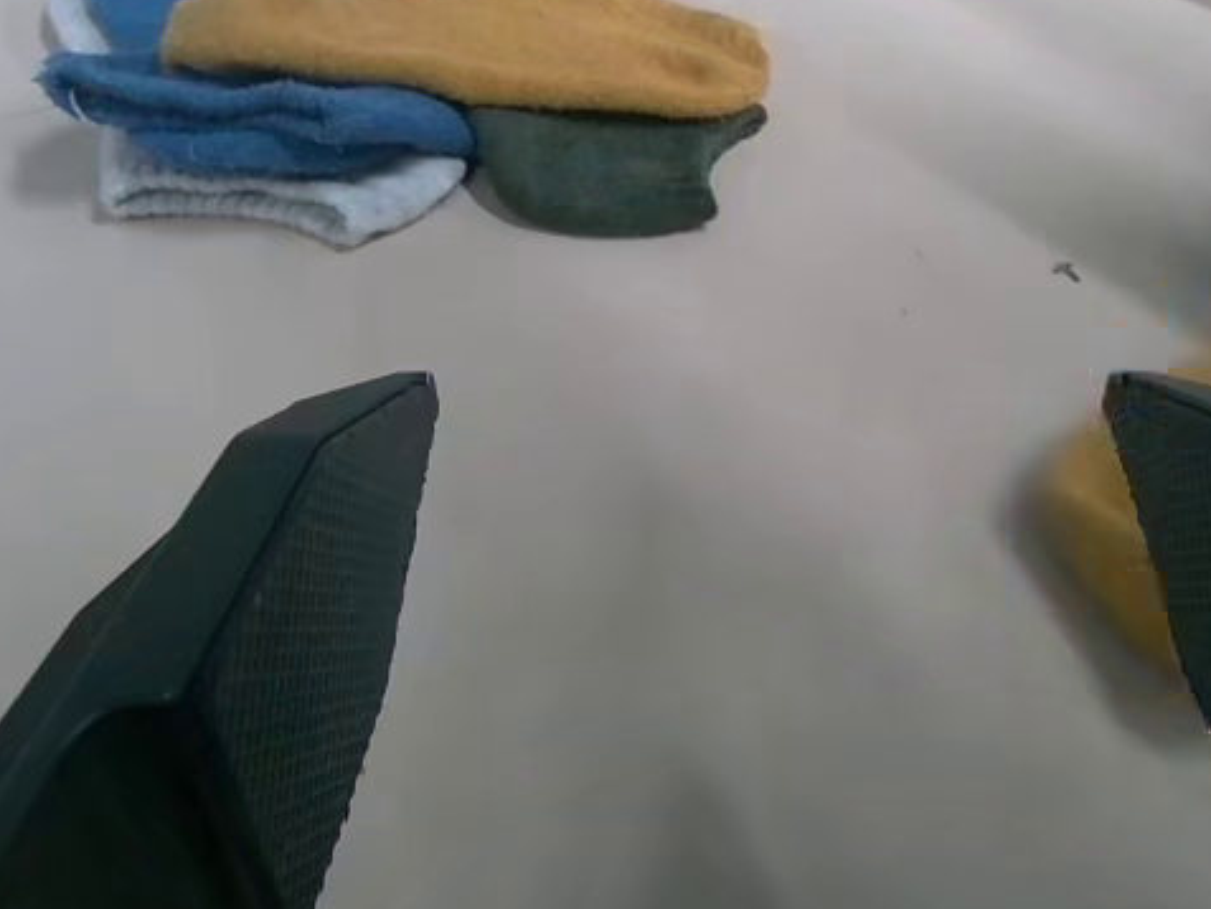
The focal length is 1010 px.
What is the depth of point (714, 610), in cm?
16.7
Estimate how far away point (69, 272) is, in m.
0.228
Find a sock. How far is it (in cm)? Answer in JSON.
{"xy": [587, 41], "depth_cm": 29.8}
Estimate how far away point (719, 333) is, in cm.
22.7
